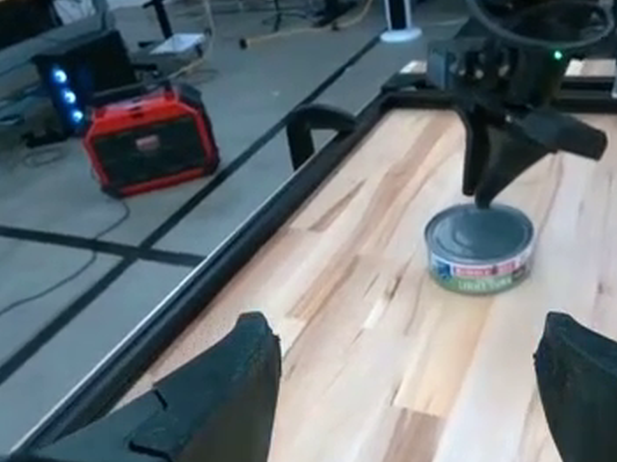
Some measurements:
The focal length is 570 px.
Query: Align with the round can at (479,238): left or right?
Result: Right
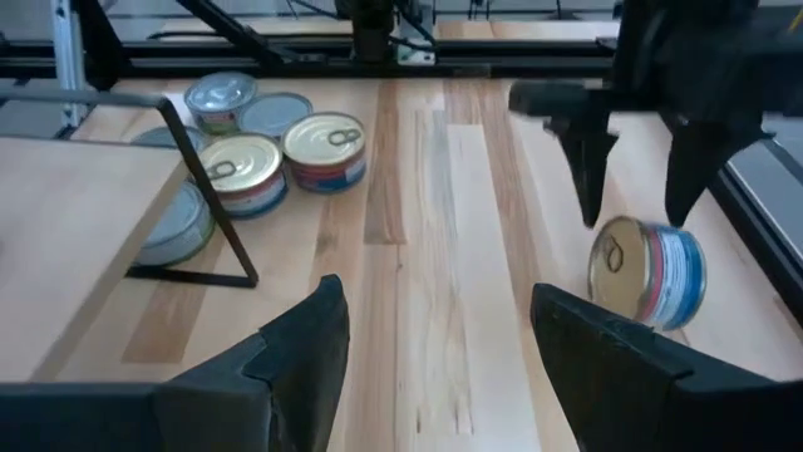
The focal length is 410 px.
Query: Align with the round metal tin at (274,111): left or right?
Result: Left
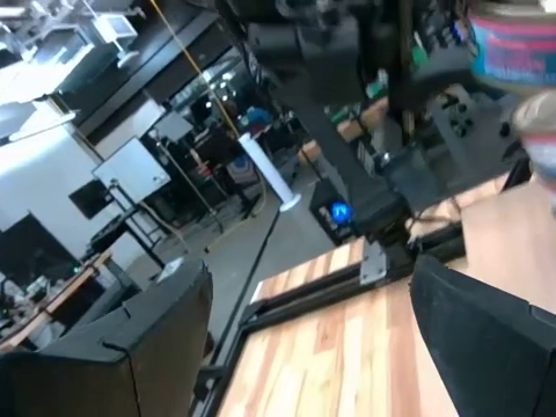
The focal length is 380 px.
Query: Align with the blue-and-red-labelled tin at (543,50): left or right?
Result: Right
